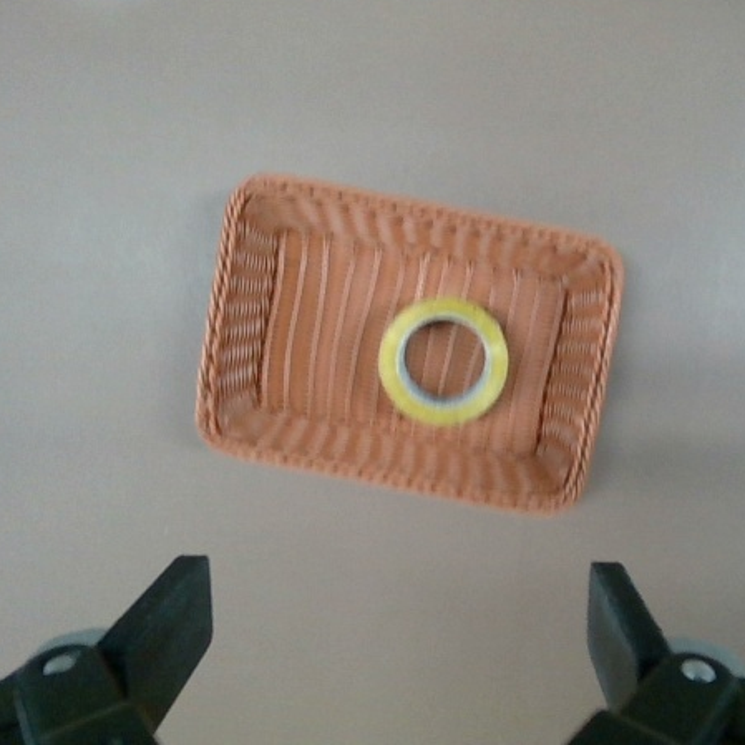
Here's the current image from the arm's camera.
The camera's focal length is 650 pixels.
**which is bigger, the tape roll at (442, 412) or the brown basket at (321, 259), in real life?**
The brown basket.

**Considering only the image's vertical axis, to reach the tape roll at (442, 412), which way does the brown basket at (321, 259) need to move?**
Down.

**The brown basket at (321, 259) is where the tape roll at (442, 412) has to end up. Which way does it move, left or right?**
Left.

